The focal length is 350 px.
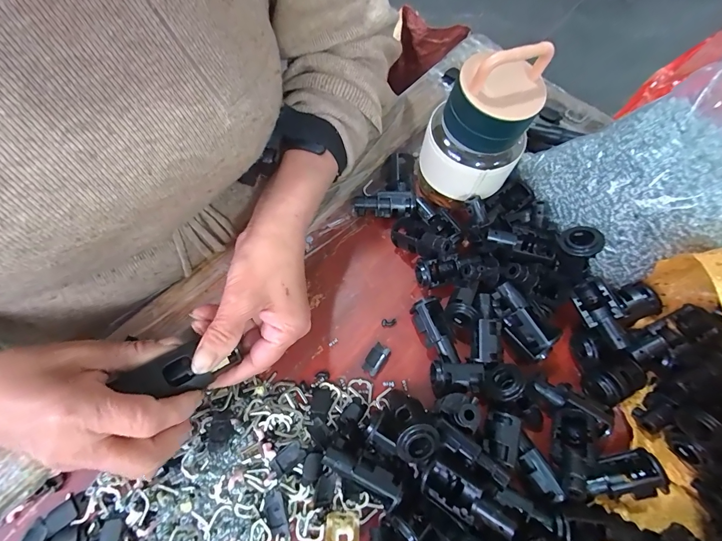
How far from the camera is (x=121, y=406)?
0.182 metres

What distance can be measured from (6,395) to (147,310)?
10.0 centimetres

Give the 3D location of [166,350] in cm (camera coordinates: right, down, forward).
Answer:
(-12.6, 5.2, 22.7)

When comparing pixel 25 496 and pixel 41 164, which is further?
pixel 25 496

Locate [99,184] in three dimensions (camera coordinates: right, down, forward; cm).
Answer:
(-12.0, -4.0, 16.1)

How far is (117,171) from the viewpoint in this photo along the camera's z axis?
0.163 meters

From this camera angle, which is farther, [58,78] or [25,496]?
[25,496]

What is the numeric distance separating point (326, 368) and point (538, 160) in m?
0.248

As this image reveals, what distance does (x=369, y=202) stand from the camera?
306 mm

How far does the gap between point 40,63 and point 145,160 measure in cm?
4.7

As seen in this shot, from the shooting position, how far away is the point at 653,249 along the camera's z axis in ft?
0.793

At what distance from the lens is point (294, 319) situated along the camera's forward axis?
0.229 metres

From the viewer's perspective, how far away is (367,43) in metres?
0.261

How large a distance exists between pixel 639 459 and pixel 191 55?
0.353 meters

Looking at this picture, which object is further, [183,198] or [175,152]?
[183,198]

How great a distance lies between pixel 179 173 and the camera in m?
0.182

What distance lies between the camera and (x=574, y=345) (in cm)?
27.3

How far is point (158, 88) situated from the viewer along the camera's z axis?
0.524 feet

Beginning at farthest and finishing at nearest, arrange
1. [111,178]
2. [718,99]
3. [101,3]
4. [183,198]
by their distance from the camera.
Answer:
1. [718,99]
2. [183,198]
3. [111,178]
4. [101,3]

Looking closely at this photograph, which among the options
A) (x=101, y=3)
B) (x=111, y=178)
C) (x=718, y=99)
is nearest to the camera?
(x=101, y=3)

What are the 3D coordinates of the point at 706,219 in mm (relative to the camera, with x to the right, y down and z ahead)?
(218, -32, 220)

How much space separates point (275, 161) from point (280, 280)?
4.27 inches

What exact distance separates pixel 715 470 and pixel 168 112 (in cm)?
38.7
